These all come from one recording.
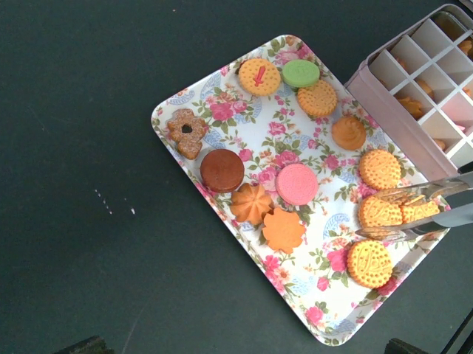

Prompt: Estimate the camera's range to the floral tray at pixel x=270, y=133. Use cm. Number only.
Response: 35.9

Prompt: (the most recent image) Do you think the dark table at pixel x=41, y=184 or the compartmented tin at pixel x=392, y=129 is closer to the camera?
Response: dark table

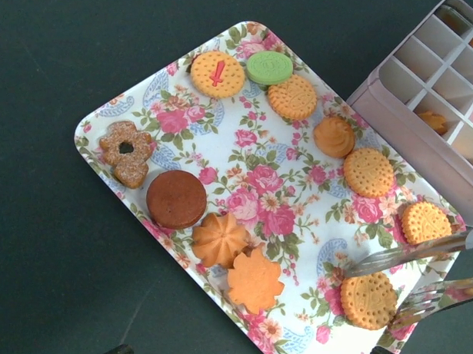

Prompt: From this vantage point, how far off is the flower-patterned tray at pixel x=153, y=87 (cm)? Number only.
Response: 28.8

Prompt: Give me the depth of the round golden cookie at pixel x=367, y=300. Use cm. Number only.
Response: 25.7

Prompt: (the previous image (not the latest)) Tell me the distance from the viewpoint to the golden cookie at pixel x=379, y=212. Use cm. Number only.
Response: 33.9

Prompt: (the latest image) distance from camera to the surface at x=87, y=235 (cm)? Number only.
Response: 24.6

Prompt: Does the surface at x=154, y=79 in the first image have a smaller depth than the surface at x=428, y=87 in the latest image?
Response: Nope

